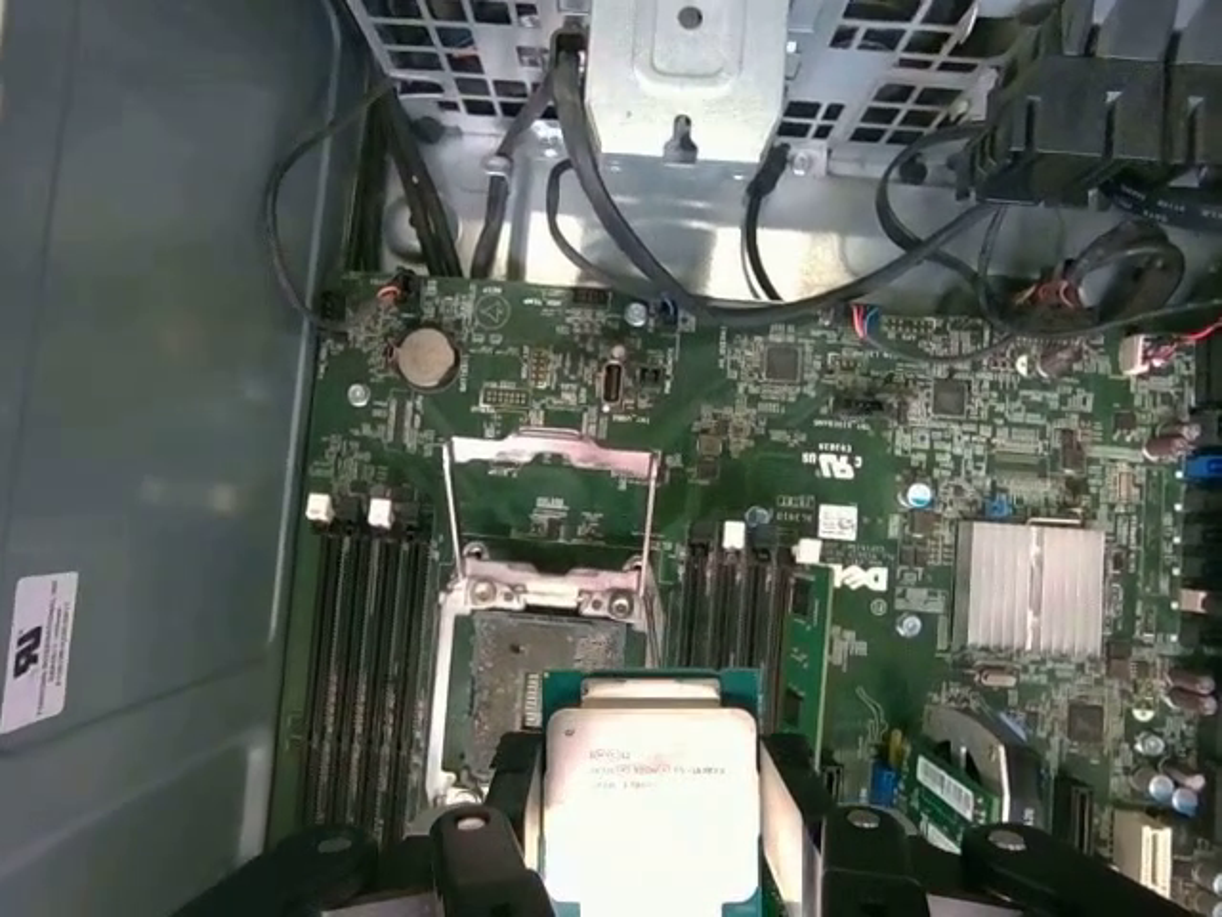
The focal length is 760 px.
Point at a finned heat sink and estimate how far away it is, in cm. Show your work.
Pixel: (1033, 587)
Opposite edges: (956, 586), (1105, 592)
Size in the image = √((1105 - 956)² + (592 - 586)²) = 149 px
Physical size ≈ 4.7 cm
Depth = focal length × physical size / size in the image = 760 × 4.7 / 149 = 24.0 cm
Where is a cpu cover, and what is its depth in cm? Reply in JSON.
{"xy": [547, 501], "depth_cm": 26.1}
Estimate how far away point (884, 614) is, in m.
0.256
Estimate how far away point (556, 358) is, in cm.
26.4
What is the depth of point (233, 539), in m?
0.225
